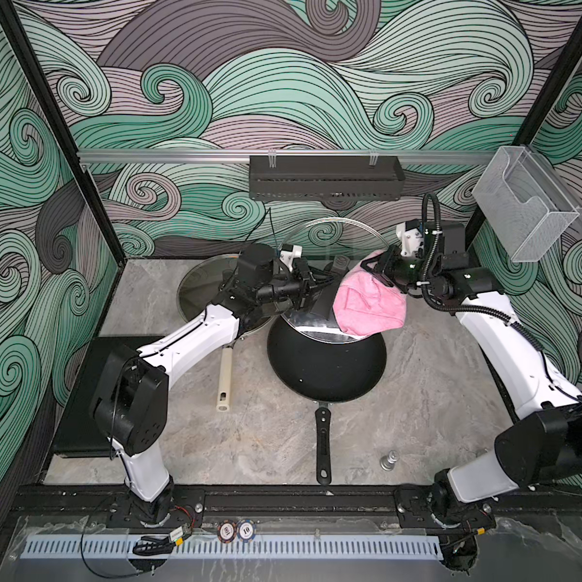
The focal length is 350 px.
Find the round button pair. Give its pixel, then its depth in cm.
(228, 531), 72.1 cm
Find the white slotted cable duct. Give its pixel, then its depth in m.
(34, 548), 0.709 m
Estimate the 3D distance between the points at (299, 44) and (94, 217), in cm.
76.9
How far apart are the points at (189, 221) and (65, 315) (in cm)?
47.0
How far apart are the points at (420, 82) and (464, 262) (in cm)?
51.6
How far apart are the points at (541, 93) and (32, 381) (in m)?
1.394
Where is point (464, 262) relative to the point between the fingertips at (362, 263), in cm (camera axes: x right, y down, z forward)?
12.5, 1.2, -19.3
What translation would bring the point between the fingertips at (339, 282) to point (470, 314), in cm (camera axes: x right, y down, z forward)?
15.5, 5.2, -22.4
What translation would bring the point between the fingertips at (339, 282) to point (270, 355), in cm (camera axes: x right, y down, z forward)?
-14.8, 18.6, 15.1
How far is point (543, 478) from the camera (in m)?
0.441
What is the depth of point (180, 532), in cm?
71.2
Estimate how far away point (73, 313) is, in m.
0.997
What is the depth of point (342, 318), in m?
0.774
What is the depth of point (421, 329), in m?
1.054
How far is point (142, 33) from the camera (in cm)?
77.5
